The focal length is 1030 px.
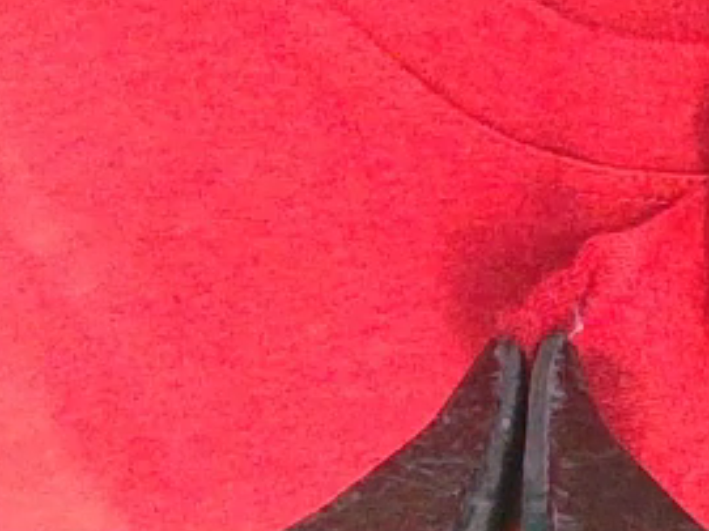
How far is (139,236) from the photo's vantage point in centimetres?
16.0

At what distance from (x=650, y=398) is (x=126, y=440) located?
8.1cm

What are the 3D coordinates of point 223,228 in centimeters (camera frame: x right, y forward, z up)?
(-1.8, 15.8, 0.5)

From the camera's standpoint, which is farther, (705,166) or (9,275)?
(9,275)

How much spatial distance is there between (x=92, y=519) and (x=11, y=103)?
66mm

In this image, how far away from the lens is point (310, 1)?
0.478 ft

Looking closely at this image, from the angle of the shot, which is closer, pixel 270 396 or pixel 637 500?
pixel 637 500

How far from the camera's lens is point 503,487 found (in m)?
0.097

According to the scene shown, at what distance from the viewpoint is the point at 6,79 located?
0.509ft

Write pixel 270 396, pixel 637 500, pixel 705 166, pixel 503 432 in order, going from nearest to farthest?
pixel 637 500 → pixel 503 432 → pixel 705 166 → pixel 270 396

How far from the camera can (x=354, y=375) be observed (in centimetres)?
16.3

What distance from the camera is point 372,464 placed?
16.7cm

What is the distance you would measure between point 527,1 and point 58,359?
0.089 meters

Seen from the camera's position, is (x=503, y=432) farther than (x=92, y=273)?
No

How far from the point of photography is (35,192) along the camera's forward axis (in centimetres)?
16.1

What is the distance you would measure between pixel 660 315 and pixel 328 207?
52 mm

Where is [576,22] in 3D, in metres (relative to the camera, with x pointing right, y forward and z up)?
(0.031, 0.141, 0.034)

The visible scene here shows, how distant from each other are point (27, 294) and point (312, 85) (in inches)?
2.13

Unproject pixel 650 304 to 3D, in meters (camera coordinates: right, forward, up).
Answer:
(0.044, 0.150, -0.006)

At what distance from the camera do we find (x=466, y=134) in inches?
5.83

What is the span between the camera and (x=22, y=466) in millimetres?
175

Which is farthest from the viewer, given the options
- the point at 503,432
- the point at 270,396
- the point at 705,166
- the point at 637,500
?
the point at 270,396
